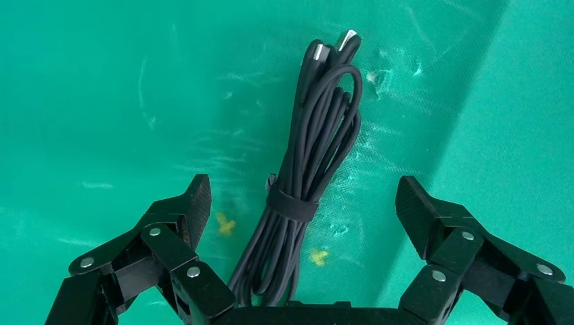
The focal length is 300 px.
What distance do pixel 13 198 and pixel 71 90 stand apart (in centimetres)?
8.2

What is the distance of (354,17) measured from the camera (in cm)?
16.7

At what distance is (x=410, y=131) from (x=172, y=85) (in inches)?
5.75

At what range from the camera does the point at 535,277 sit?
0.288 ft

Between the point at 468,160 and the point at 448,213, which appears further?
the point at 468,160

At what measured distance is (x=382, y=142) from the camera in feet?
0.593

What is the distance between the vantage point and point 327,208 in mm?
189

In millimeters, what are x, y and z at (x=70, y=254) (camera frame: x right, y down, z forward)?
(-147, 60, 197)

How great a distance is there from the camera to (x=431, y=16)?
6.56 inches

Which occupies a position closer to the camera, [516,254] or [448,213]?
[516,254]

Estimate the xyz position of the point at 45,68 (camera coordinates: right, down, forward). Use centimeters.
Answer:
(-14.4, -5.8, 17.3)

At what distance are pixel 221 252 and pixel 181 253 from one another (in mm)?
108

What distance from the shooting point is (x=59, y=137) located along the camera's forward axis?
0.181m

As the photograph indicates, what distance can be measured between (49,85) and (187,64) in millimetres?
85

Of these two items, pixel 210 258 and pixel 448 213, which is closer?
pixel 448 213

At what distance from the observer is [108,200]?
0.189m

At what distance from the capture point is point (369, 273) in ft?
0.649
